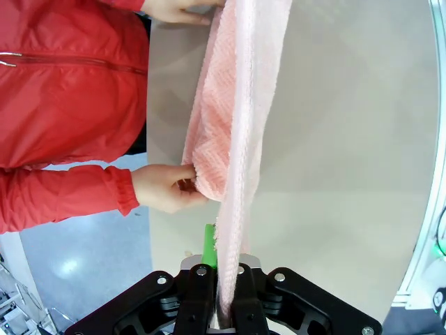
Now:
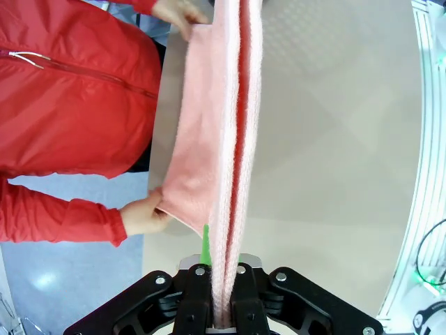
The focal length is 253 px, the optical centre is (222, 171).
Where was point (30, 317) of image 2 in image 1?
[57, 307]
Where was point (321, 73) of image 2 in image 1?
[322, 33]
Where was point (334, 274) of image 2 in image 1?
[350, 253]
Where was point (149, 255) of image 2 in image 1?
[156, 241]
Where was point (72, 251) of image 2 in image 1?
[90, 237]
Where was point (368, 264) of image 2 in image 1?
[386, 241]
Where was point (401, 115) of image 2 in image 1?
[415, 76]
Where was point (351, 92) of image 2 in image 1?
[357, 52]
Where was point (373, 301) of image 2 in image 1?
[392, 280]
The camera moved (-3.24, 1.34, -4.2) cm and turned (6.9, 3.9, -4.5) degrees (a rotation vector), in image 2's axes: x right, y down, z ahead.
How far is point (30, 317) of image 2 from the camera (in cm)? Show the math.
Same point in image 1: (57, 307)
Lens distortion: too large to triangulate
Depth ~ 215.1 cm
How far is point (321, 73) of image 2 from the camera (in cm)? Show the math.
Same point in image 1: (322, 33)
Lens distortion: too large to triangulate
Depth ~ 46.9 cm
